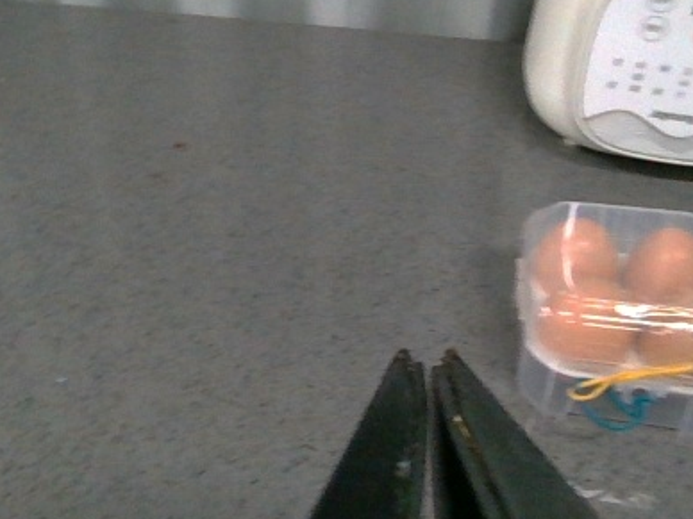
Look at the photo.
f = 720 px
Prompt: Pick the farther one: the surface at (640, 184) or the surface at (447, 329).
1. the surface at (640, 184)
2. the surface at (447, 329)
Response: 1. the surface at (640, 184)

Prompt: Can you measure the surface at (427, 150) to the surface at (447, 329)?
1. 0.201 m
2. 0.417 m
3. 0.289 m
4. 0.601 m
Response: 1. 0.201 m

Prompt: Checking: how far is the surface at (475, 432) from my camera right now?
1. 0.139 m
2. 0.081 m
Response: 2. 0.081 m

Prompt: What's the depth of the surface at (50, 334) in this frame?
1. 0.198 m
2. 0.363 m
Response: 2. 0.363 m

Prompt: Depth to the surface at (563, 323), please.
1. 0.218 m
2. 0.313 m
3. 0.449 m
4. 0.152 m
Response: 2. 0.313 m

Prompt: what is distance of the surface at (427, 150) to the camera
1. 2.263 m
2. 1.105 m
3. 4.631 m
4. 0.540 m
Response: 4. 0.540 m

